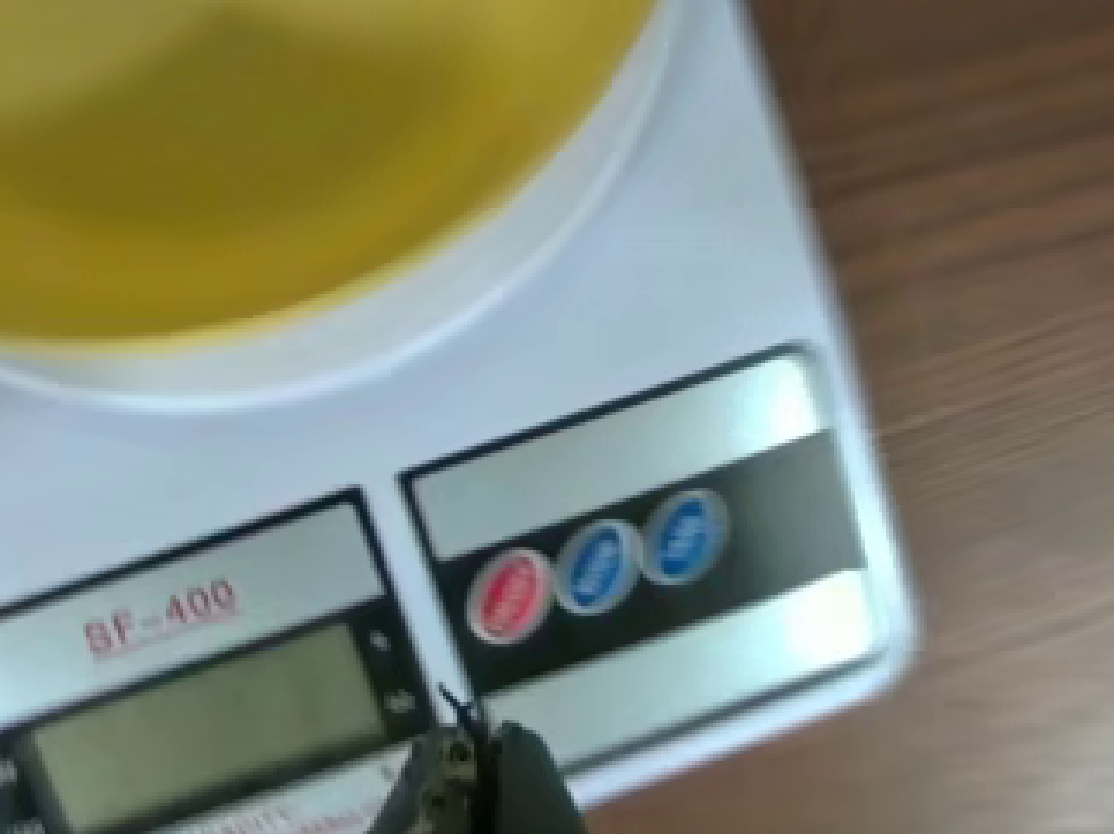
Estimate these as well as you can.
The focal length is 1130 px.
- To drag the display toward the middle of the image, which side of it do you hold, left or right?
Options: left | right
- right
- Does moving the display to the image centre require increasing its x-coordinate?
Options: yes | no
- yes
